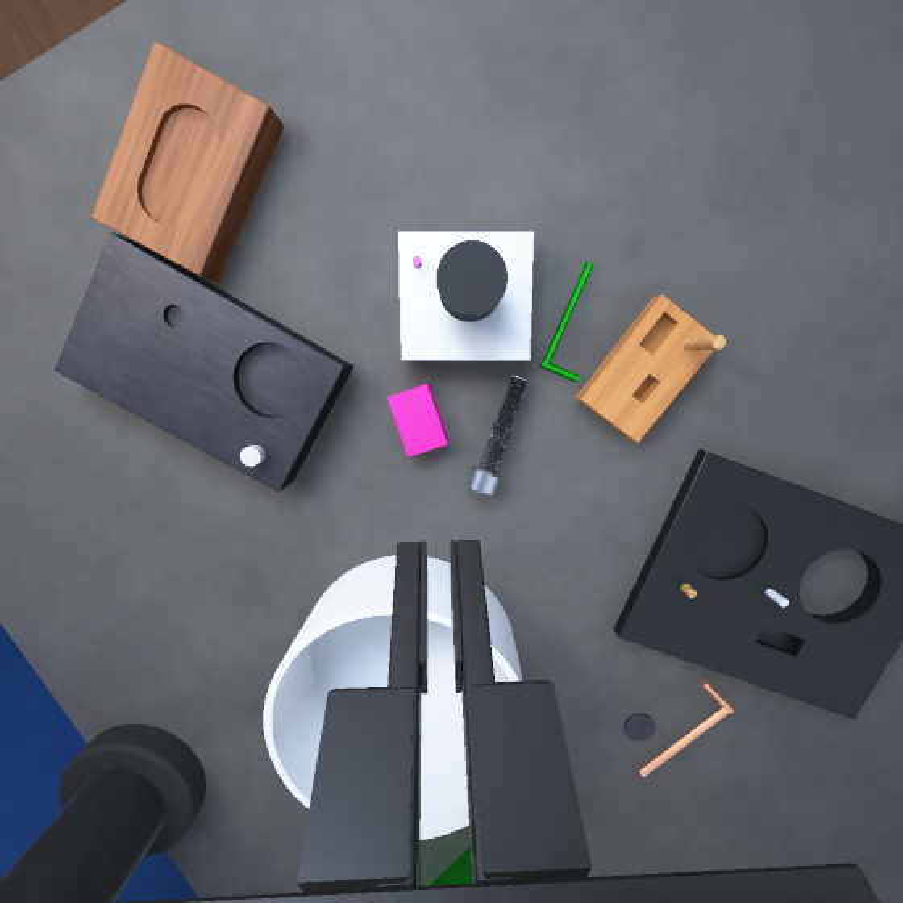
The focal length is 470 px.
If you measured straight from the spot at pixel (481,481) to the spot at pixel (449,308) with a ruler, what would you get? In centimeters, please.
9.7 centimetres.
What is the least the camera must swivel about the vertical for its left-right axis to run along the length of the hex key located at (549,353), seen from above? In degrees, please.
68°.
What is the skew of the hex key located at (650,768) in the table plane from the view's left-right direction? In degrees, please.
44°.
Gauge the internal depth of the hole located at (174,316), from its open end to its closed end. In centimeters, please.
0.4 centimetres.
